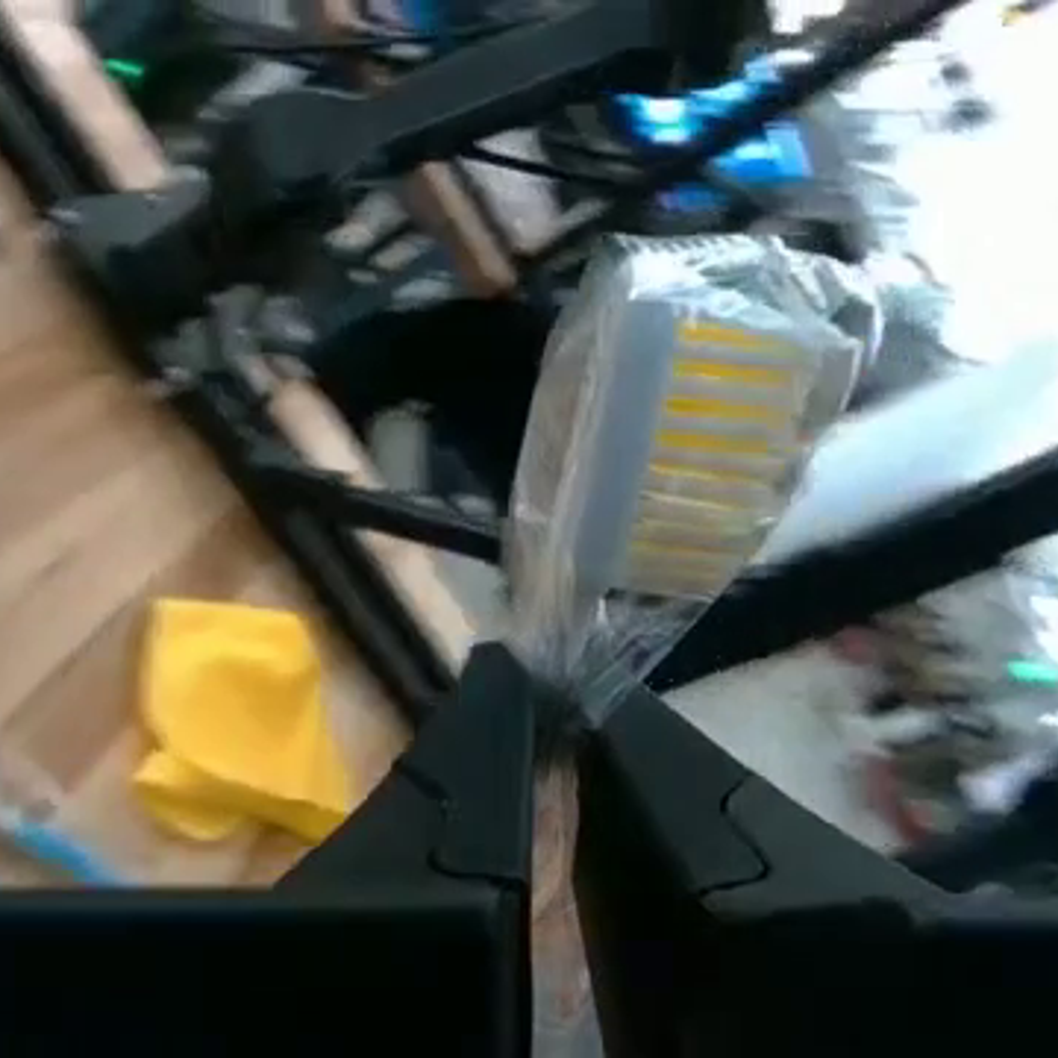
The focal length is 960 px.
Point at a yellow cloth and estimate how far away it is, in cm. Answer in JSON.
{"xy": [245, 762], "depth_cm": 46.7}
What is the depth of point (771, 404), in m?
0.077
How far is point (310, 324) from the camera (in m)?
0.639
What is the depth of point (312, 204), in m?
0.521
